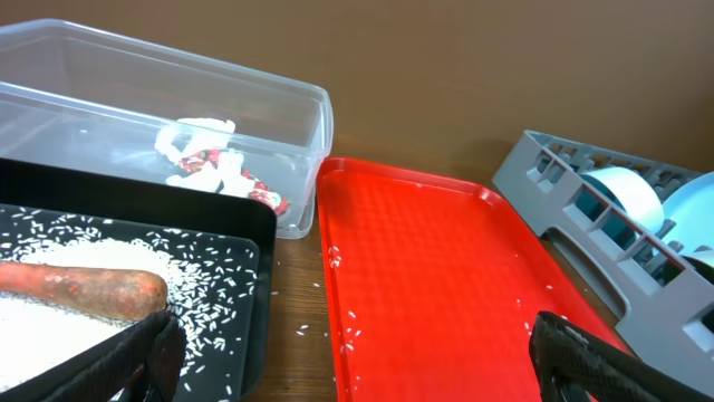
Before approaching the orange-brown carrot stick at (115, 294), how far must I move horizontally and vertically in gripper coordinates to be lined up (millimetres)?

Left 154mm, then down 82mm.

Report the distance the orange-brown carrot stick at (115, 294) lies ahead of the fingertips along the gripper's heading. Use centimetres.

About 10.9cm.

